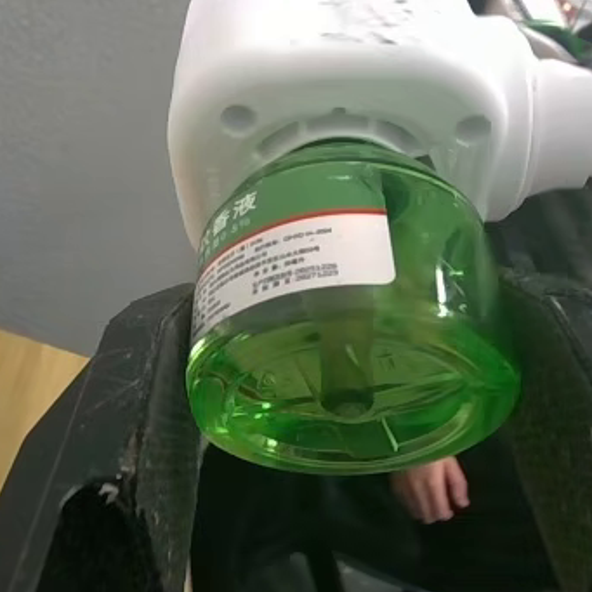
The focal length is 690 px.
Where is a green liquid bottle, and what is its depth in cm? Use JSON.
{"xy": [372, 398], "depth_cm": 8.7}
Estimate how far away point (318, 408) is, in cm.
9.0
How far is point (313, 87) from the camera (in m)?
0.097
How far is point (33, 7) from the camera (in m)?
0.606
